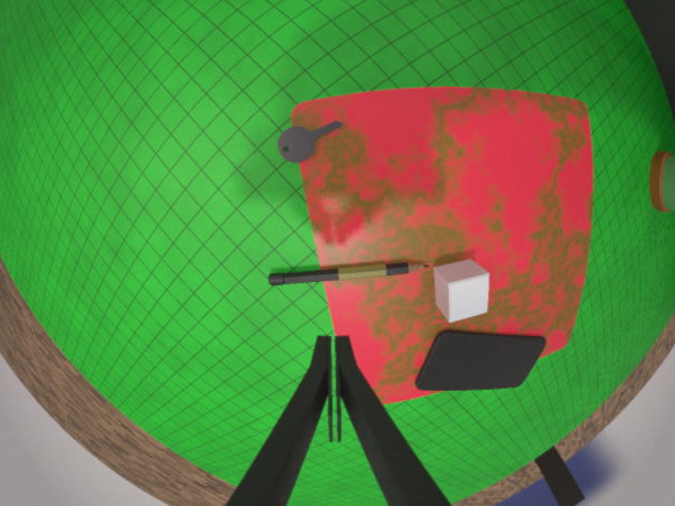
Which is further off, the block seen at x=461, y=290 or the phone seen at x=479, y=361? The phone
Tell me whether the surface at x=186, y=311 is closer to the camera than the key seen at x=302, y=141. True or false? False
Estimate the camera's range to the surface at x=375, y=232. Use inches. 8 inches
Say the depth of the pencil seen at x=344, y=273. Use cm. 20 centimeters
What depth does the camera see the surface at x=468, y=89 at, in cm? 17 centimeters
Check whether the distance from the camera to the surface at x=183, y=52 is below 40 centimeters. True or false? True
